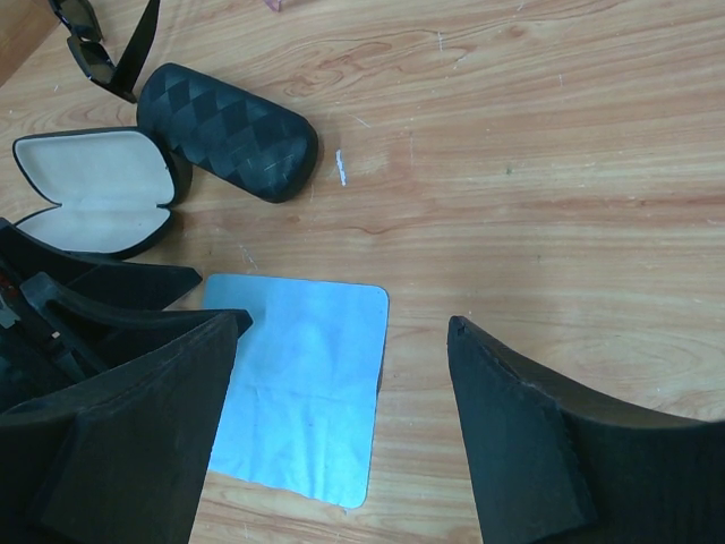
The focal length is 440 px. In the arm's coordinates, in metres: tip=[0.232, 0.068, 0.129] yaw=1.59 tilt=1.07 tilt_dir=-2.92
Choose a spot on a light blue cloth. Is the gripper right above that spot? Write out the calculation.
Light blue cloth: pixel (298, 414)
Going straight down, the gripper lands at: (418, 335)
Gap right in the image ≈ -0.080 m
Gap up in the image ≈ -0.049 m
Image right, in the arm's axes = (cos(yaw), sin(yaw)) = (cos(1.59), sin(1.59)) = (-0.019, 1.000)
Image up, in the arm's axes = (-sin(yaw), cos(yaw)) = (-1.000, -0.019)
Move = gap right × image right + gap up × image up = -0.080 × (-0.019, 1.000) + (-0.049) × (-1.000, -0.019) = (0.051, -0.079) m
New position = tip + move = (0.232, 0.068) + (0.051, -0.079) = (0.283, -0.011) m
Distance to move = √(0.051² + (-0.079)²) = 0.094 m
Lined up (within 0.02 m)? 0.094 ≥ 0.02, so no
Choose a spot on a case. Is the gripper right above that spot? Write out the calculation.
Case: pixel (111, 181)
Going straight down, the gripper lands at: (418, 335)
Gap right in the image ≈ -0.247 m
Gap up in the image ≈ 0.123 m
Image right, in the arm's axes = (cos(yaw), sin(yaw)) = (cos(1.59), sin(1.59)) = (-0.019, 1.000)
Image up, in the arm's axes = (-sin(yaw), cos(yaw)) = (-1.000, -0.019)
Move = gap right × image right + gap up × image up = -0.247 × (-0.019, 1.000) + 0.123 × (-1.000, -0.019) = (-0.118, -0.249) m
New position = tip + move = (0.232, 0.068) + (-0.118, -0.249) = (0.114, -0.181) m
Distance to move = √((-0.118)² + (-0.249)²) = 0.276 m
Lined up (within 0.02 m)? 0.276 ≥ 0.02, so no
